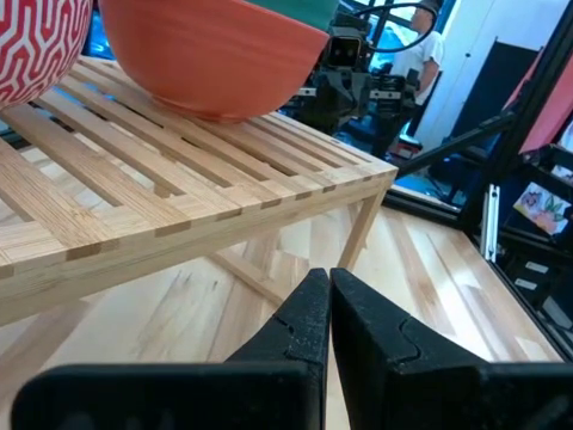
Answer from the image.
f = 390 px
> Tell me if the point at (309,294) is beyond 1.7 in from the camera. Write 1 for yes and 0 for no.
1
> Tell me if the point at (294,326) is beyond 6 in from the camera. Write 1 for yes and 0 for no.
0
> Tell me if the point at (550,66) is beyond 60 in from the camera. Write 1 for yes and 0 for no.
0
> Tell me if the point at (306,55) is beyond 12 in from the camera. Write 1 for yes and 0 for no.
0
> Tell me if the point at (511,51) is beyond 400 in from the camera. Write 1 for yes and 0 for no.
0
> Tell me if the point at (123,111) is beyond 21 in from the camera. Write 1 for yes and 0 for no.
0
